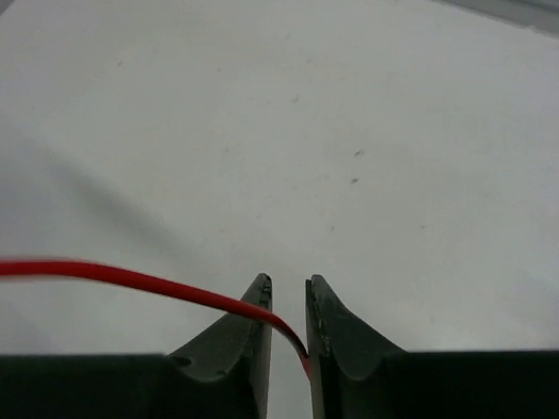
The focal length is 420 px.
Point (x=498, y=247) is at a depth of 310 mm.
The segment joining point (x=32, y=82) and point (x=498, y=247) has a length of 550 mm.
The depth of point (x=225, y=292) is 355 mm.
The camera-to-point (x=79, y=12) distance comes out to 555 mm.
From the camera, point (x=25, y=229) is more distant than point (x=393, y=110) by 63 mm.
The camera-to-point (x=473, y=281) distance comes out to 305 mm.
